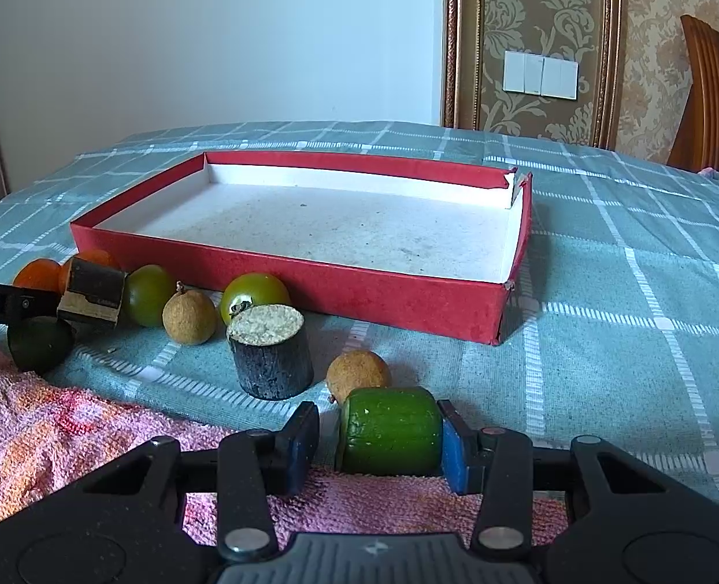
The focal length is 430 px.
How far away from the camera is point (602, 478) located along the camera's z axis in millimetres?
66

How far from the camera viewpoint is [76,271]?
0.190 metres

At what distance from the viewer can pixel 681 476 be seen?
129 mm

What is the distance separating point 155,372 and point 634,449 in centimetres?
22.2

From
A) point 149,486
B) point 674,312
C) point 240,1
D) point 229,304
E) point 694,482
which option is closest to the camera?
point 149,486

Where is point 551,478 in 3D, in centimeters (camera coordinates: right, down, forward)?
(4.1, 4.0, 8.1)

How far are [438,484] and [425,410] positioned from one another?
2.4 cm

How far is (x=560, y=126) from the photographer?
2.736 ft

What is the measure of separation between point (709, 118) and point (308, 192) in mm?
982

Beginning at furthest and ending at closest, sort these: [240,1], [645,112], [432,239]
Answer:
[645,112] > [240,1] > [432,239]

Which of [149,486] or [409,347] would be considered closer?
[149,486]

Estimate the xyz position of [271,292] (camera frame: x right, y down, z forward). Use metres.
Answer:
(-0.041, 0.000, 0.200)

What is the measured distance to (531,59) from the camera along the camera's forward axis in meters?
0.758

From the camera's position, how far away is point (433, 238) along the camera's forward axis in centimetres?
30.0

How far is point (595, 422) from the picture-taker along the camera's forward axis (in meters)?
0.160

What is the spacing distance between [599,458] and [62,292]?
27.5 centimetres

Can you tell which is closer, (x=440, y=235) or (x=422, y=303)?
(x=422, y=303)

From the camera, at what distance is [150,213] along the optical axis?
1.175ft

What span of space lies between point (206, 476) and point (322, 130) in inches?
24.24

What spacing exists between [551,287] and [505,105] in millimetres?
714

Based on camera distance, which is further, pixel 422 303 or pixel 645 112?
pixel 645 112

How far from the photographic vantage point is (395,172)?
36.5cm

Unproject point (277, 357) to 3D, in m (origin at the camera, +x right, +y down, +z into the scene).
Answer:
(-0.032, 0.026, 0.167)
